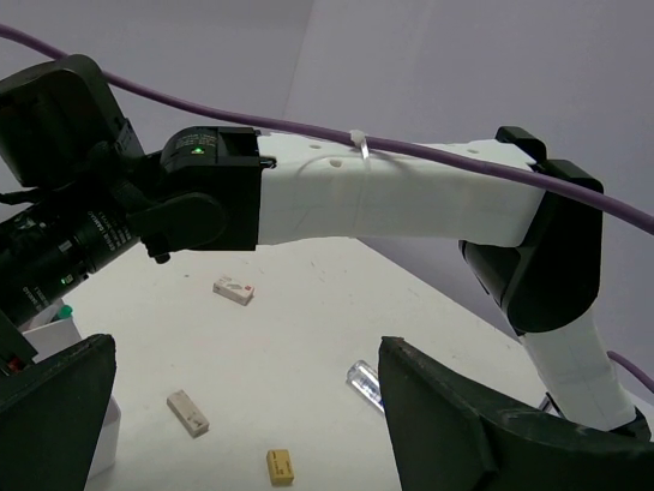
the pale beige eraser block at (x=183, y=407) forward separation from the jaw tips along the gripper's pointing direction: 0.148 m
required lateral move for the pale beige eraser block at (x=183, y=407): left
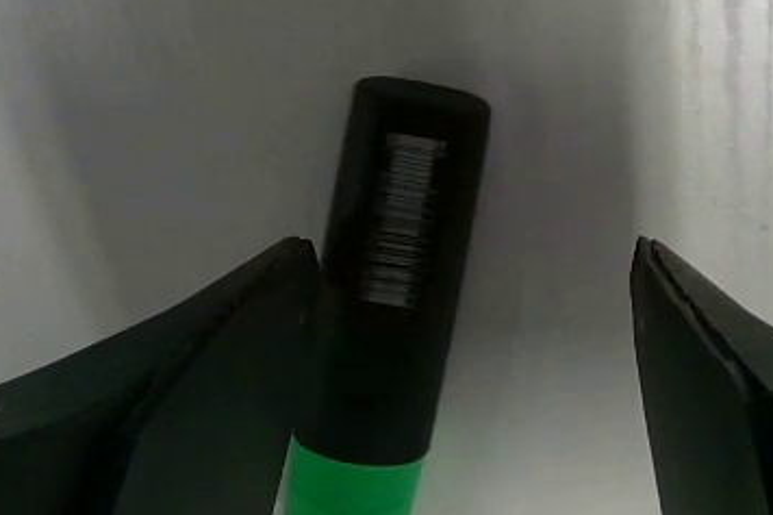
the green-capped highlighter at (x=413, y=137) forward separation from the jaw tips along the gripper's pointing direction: 0.012 m
